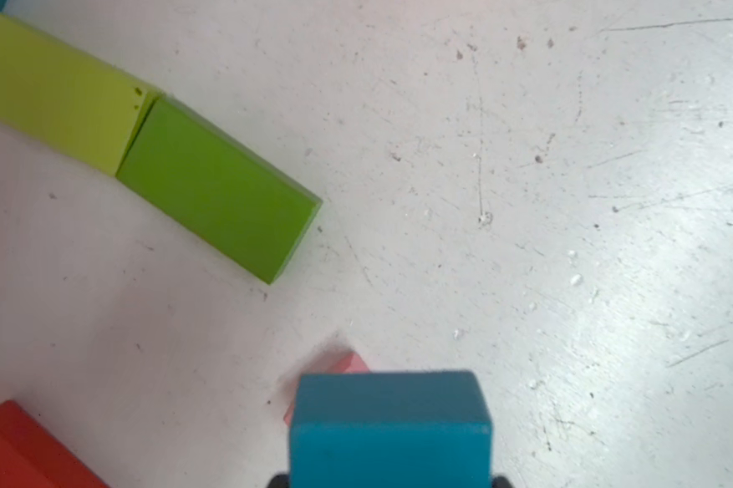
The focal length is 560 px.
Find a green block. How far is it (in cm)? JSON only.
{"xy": [200, 177], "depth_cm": 17.8}
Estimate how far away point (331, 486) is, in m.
0.083
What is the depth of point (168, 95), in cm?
18.6
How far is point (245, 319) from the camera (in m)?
0.196
